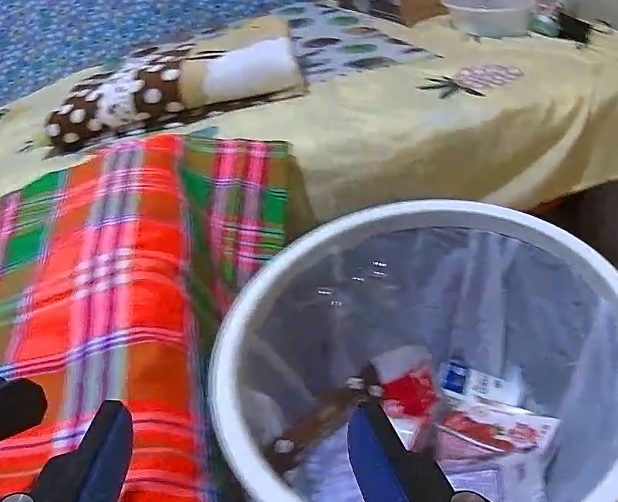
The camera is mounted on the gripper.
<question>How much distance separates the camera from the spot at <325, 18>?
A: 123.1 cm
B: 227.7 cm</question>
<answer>A</answer>
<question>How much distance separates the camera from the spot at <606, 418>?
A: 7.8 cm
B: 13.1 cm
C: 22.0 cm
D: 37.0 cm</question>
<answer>C</answer>
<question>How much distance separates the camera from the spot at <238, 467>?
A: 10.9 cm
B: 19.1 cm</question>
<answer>B</answer>
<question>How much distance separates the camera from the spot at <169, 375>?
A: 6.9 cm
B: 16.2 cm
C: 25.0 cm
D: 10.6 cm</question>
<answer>C</answer>
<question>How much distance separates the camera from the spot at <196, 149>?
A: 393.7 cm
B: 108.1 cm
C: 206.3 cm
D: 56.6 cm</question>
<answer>D</answer>
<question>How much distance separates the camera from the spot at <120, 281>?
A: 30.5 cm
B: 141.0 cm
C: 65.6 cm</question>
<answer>A</answer>
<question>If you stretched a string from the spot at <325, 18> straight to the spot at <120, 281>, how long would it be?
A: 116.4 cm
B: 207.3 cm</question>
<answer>A</answer>
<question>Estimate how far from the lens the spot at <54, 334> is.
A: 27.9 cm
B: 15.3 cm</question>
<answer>A</answer>
